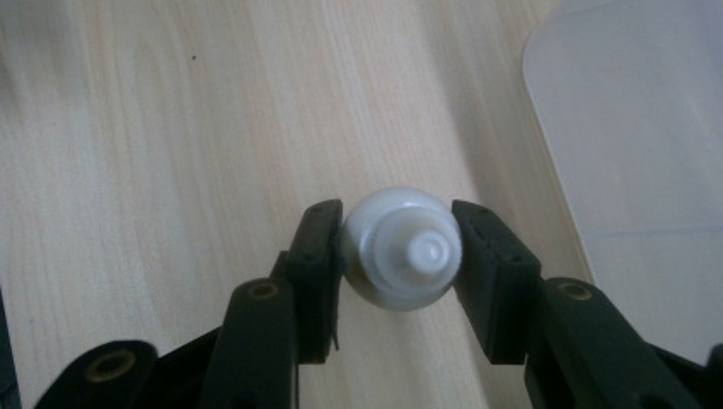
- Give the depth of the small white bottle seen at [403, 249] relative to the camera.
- about 7.7 cm
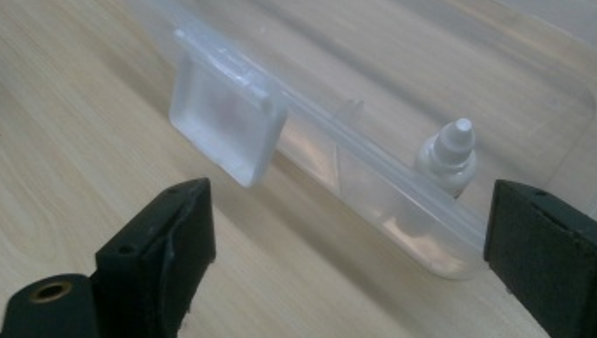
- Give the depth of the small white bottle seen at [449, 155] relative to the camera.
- about 17.0 cm
